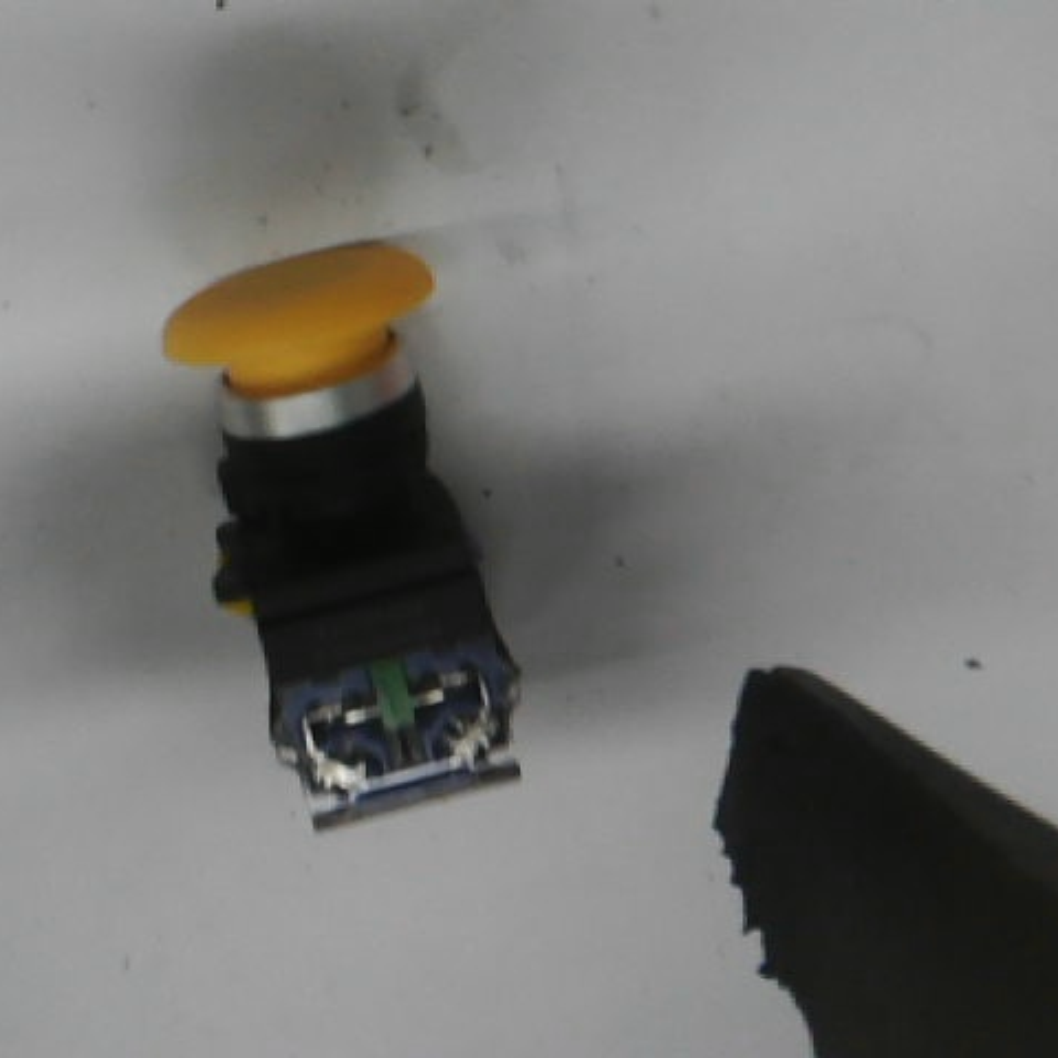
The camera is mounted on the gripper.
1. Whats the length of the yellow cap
1.4 inches
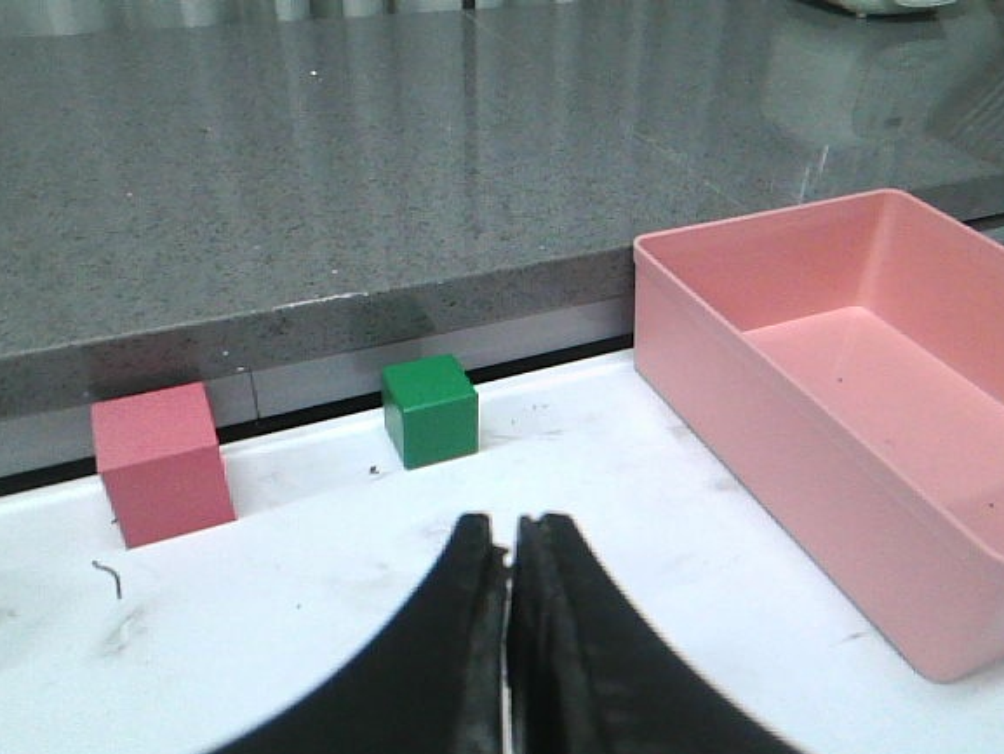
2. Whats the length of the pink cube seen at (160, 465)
3.2 inches
